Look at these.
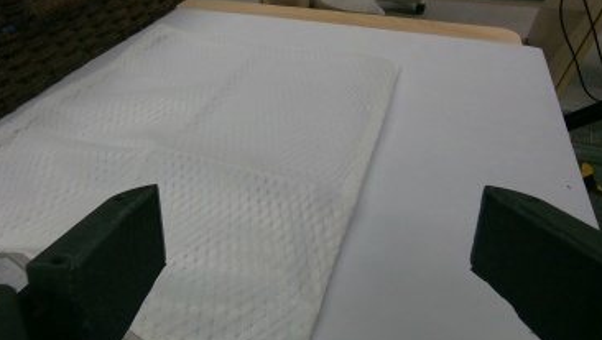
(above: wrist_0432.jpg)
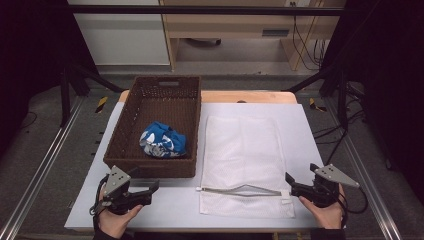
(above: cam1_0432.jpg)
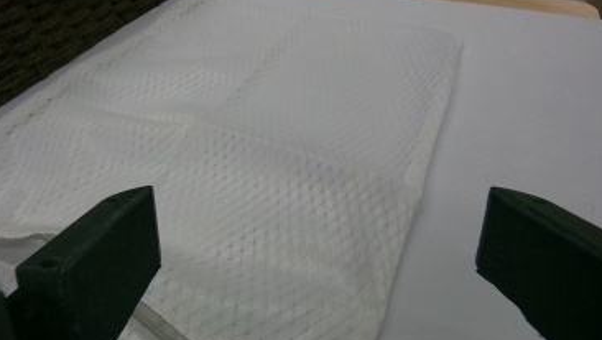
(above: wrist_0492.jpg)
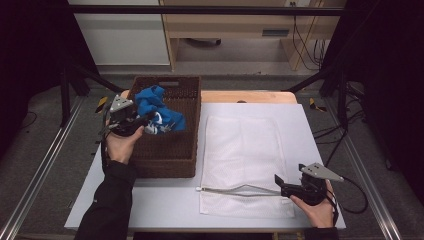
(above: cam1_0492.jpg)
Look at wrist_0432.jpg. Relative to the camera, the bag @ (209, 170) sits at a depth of 24.4 cm.
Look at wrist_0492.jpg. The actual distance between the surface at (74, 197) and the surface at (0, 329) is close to 17.5 cm.
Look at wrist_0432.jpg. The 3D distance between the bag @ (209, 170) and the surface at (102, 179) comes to 7.4 cm.
